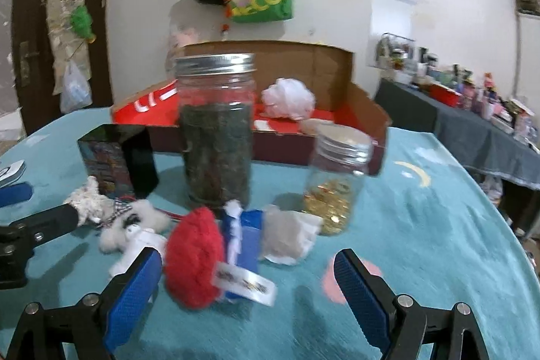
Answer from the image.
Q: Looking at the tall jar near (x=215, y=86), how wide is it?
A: Approx. 5.1 centimetres.
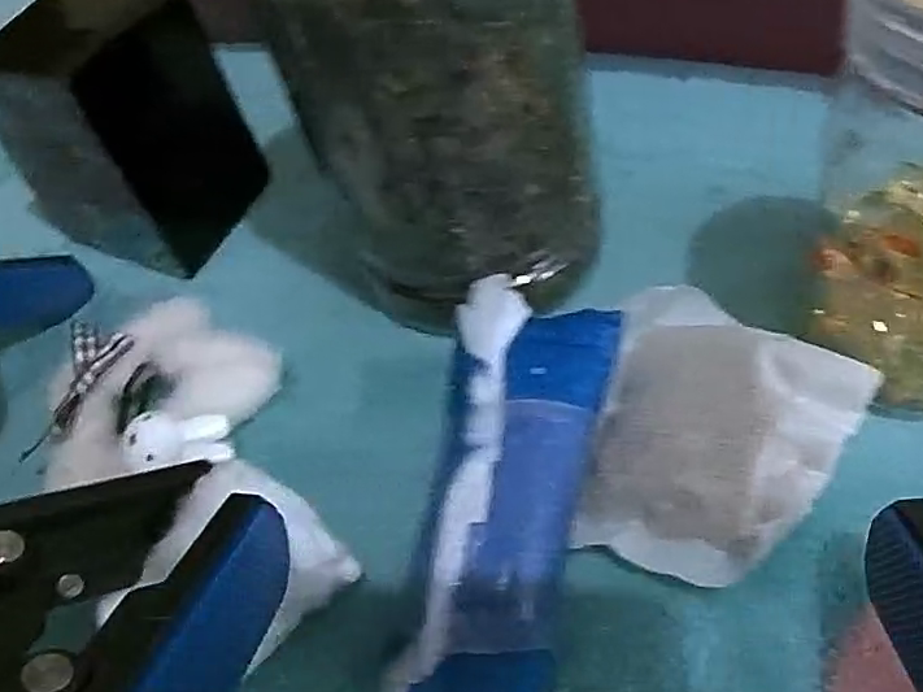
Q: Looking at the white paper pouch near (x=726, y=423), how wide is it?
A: Approx. 4.0 centimetres.
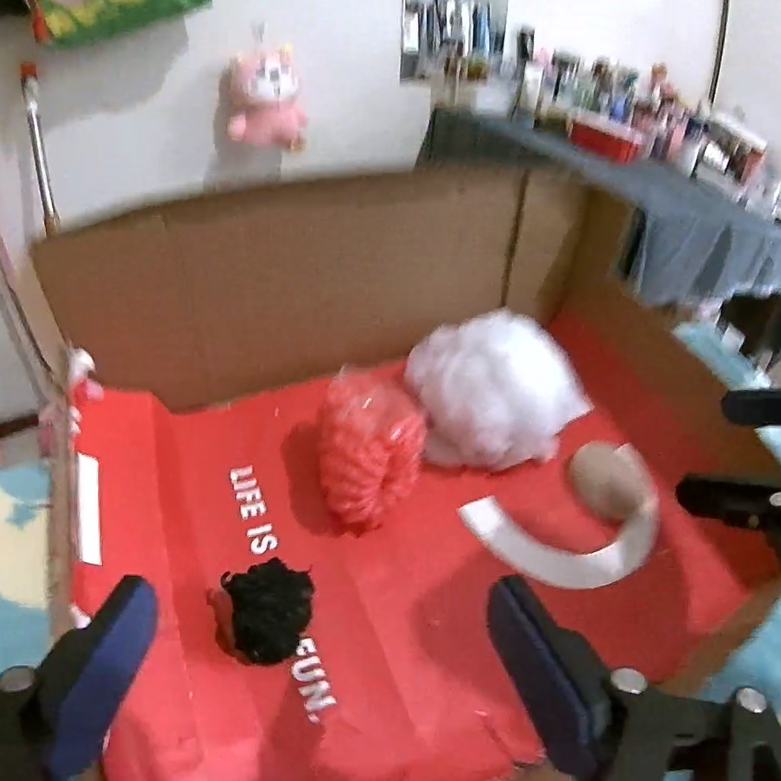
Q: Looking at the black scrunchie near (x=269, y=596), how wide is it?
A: Approx. 3.3 centimetres.
